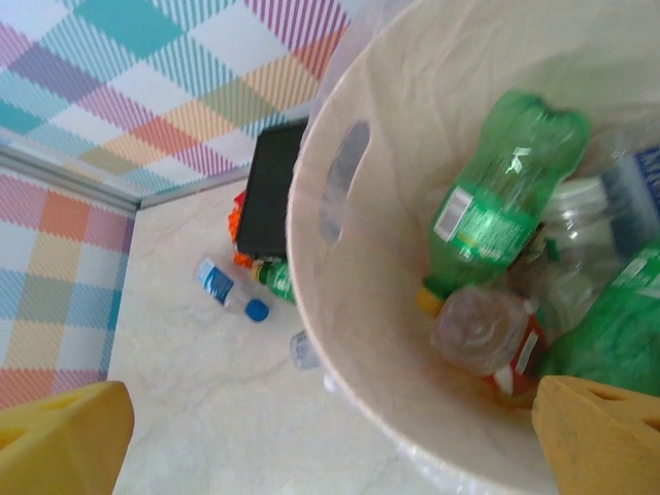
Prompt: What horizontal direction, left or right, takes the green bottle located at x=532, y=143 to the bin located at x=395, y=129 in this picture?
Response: left

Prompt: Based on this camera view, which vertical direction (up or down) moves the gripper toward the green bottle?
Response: up

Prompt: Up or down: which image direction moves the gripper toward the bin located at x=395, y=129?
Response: up

